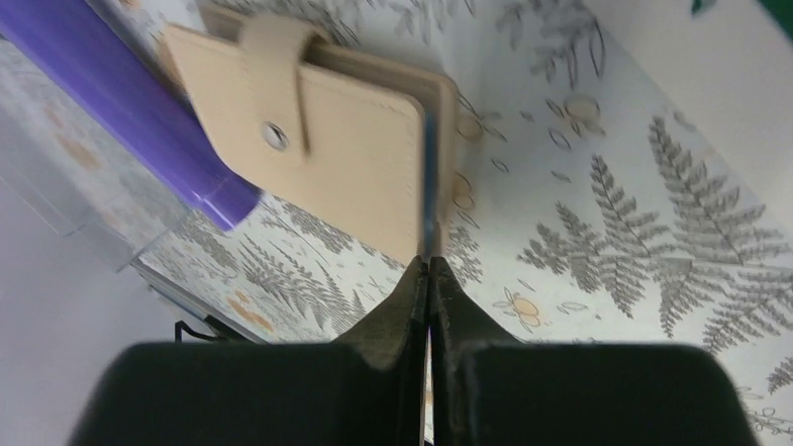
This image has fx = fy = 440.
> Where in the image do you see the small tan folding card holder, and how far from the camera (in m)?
<333, 154>, 0.136 m
